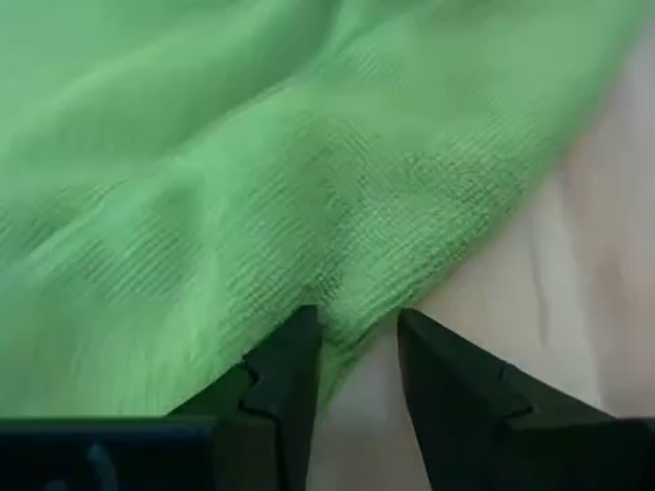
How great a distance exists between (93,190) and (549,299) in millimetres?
124

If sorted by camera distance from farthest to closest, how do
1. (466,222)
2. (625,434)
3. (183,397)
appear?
(466,222) → (183,397) → (625,434)

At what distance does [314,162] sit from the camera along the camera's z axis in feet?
0.382

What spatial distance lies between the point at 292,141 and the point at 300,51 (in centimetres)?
4.5

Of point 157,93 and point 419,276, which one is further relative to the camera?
point 157,93

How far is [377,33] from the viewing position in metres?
0.145

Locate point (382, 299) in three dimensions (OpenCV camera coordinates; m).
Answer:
(0.013, 0.013, 0.107)

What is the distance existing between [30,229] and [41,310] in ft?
0.073

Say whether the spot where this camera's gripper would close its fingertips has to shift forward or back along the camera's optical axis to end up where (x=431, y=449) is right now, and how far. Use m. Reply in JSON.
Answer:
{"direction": "back", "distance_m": 0.027}

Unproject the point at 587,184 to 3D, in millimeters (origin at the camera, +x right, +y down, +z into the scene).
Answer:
(77, -18, 132)

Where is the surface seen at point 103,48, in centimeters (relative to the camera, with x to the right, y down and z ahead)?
(-7.3, -6.5, 14.2)

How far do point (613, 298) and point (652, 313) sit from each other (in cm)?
1.0

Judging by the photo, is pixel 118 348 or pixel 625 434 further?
pixel 118 348

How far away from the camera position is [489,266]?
4.69 inches

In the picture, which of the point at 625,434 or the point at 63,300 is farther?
the point at 63,300

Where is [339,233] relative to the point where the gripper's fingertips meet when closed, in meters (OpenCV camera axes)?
(-0.005, -0.023, 0.004)

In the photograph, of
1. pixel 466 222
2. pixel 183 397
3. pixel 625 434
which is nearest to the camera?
pixel 625 434

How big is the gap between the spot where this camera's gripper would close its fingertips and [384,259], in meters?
0.018

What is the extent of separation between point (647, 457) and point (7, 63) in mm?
180

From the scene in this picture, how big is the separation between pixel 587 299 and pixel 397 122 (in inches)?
2.74

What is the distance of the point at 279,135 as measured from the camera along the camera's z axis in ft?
0.385

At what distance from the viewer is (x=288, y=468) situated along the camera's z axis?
67 millimetres

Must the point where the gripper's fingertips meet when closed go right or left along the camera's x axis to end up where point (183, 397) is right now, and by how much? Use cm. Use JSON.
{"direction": "left", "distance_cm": 3.9}

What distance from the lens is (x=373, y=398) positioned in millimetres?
103

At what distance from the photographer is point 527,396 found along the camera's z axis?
0.209 ft

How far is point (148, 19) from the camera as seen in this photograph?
0.149 m

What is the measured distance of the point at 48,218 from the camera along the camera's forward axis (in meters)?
0.112
